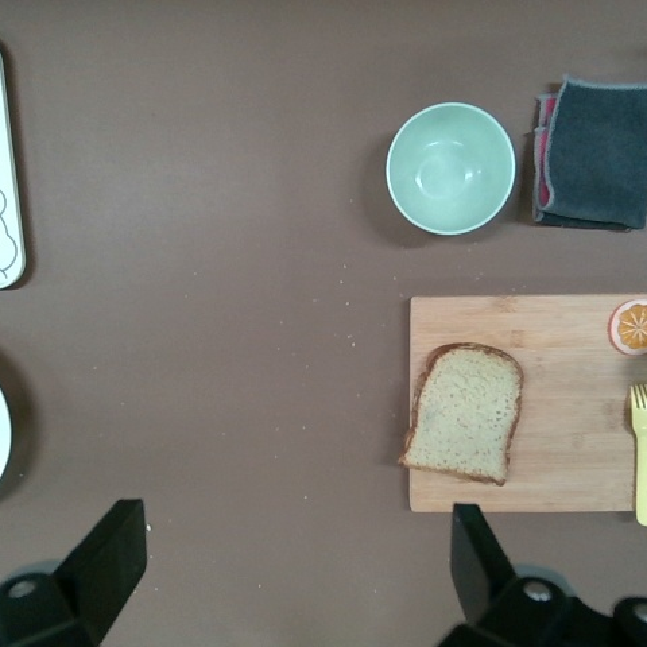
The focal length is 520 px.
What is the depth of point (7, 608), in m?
0.10
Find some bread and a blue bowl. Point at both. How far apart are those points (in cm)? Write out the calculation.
Bread: at (471, 383), depth ≈ 53.4 cm
Blue bowl: at (449, 167), depth ≈ 52.0 cm
Offset across the image ≈ 21.8 cm
Depth offset = 53.4 − 52.0 = 1.4 cm
Total distance = √(offset across the image² + depth offset²) = √(21.8² + 1.4²) = 21.8 cm
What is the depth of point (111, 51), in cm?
53.2
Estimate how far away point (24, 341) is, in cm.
58.1
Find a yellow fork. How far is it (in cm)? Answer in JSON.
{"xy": [644, 414], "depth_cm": 53.9}
